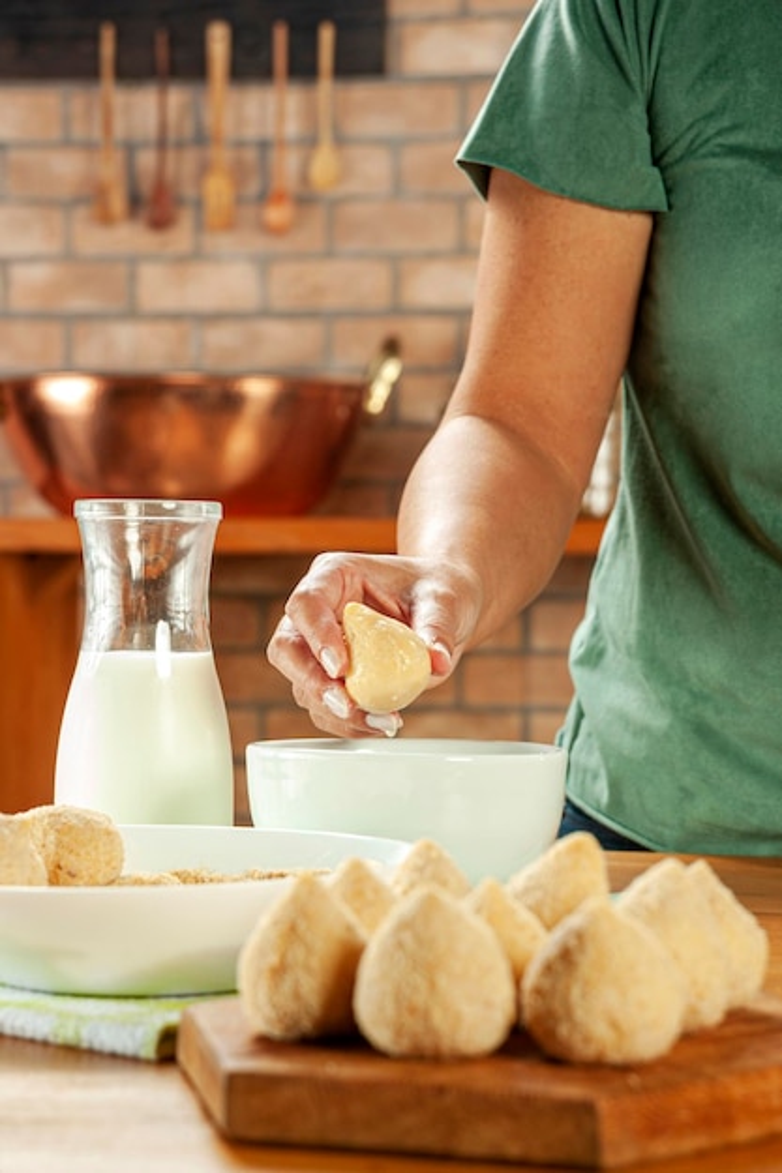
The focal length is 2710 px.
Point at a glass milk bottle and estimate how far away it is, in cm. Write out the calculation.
Pixel: (145, 669)
Edges: (145, 501), (149, 819)
Apparent span = sqrt((149 - 145)**2 + (819 - 501)**2) = 318 px
Physical span ~ 19.7 cm
Depth = focal length * physical span / apparent span = 2710 * 19.7 / 318 = 167.9 cm
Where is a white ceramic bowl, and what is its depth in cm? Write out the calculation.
Pixel: (417, 795)
Edges: (248, 776), (559, 806)
Apparent span = sqrt((559 - 248)**2 + (806 - 776)**2) = 312 px
Physical span ~ 17.9 cm
Depth = focal length * physical span / apparent span = 2710 * 17.9 / 312 = 155.5 cm
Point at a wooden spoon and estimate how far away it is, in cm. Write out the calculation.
Pixel: (278, 188)
Edges: (276, 231), (280, 21)
Apparent span = sqrt((280 - 276)**2 + (231 - 21)**2) = 210 px
Physical span ~ 29.0 cm
Depth = focal length * physical span / apparent span = 2710 * 29.0 / 210 = 374.2 cm
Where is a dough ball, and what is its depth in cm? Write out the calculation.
Pixel: (434, 980)
Edges: (411, 892), (456, 1055)
Apparent span = sqrt((456 - 411)**2 + (1055 - 892)**2) = 169 px
Physical span ~ 7.1 cm
Depth = focal length * physical span / apparent span = 2710 * 7.1 / 169 = 113.9 cm
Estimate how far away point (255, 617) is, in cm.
381.4
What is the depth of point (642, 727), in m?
1.981
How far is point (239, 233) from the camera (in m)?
3.788
